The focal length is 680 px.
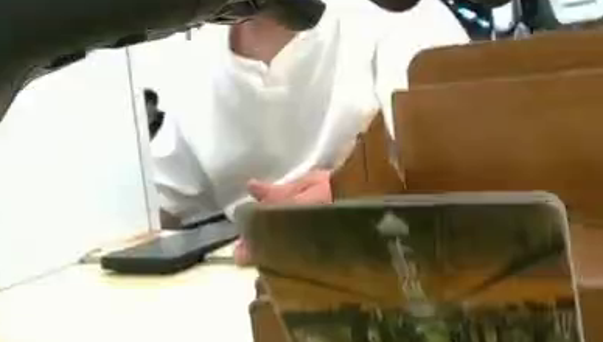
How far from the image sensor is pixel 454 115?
0.751ft

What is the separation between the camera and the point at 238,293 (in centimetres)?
50.6

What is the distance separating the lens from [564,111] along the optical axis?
0.209 metres

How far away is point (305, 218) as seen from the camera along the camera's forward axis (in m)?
0.108

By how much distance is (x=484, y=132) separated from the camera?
0.225 metres

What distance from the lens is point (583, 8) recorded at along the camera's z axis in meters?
1.755
